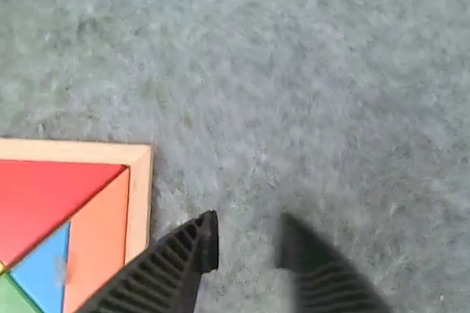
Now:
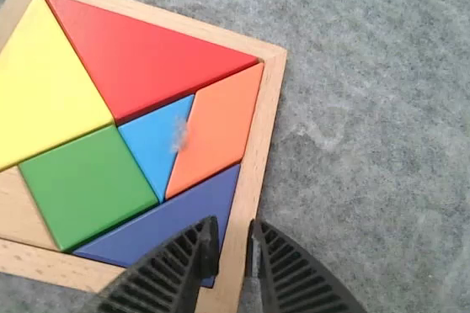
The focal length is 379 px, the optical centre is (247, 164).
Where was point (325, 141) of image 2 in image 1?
hidden
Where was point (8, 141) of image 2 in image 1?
out of view
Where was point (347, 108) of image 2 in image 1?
[218, 184]
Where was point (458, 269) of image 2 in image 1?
hidden
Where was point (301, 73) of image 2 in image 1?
[171, 156]
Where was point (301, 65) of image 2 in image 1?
[169, 146]
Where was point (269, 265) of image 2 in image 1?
on the gripper
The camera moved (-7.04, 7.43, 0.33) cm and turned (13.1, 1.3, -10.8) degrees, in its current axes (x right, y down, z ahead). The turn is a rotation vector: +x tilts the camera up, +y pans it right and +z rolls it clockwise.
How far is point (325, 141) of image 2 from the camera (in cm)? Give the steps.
In image 1: hidden, so can't triangulate
Estimated depth: about 17.1 cm
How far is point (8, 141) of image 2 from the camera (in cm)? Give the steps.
In image 1: out of view, so can't triangulate
Estimated depth: about 13.1 cm
